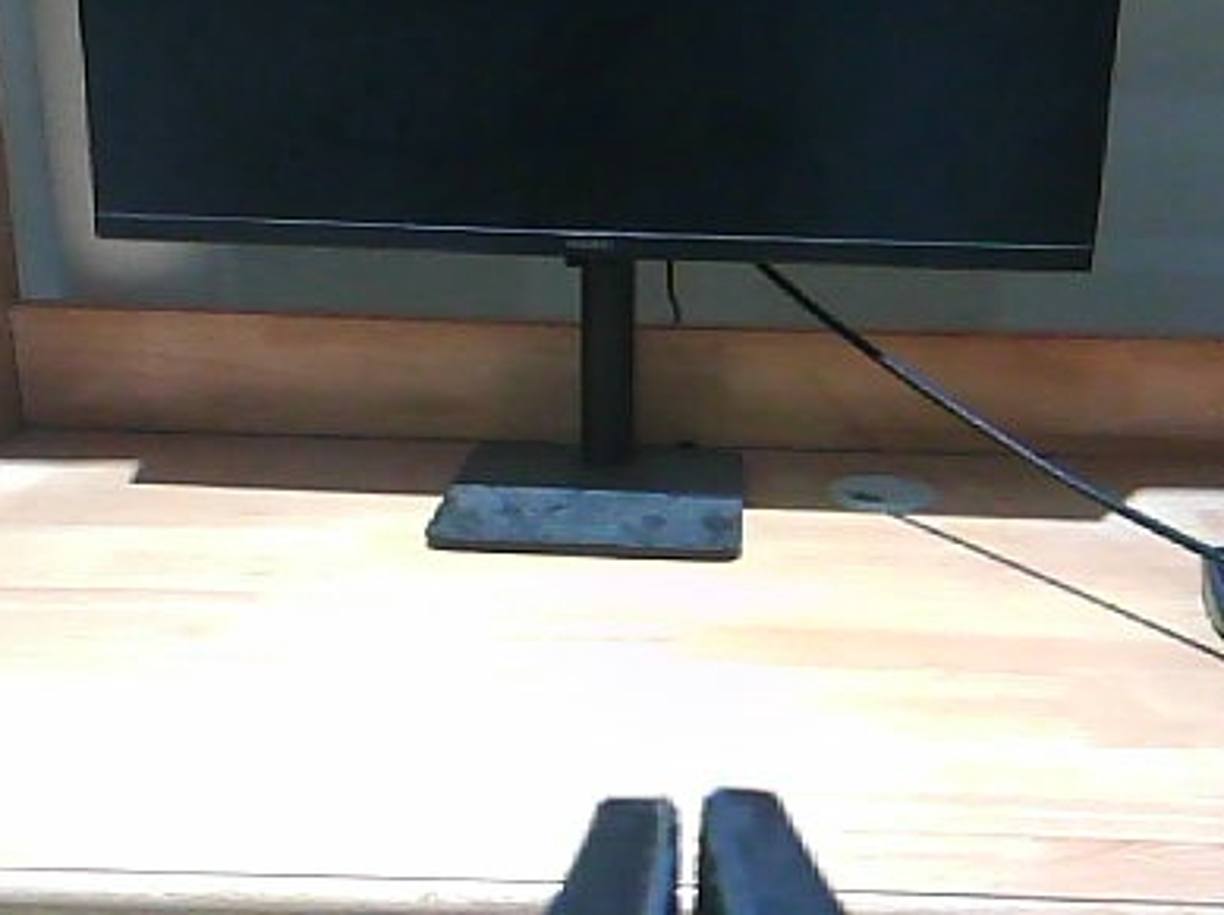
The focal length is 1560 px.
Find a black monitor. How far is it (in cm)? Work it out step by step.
Pixel: (599, 36)
Edge pixels: (92, 185), (1099, 185)
Apparent size = 1099 - 92 = 1007 px
Physical size: about 52.9 cm
Distance = focal length * physical size / apparent size = 1560 * 52.9 / 1007 = 82.0 cm
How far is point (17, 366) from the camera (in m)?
0.998
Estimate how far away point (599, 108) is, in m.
0.818
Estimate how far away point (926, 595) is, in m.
0.793
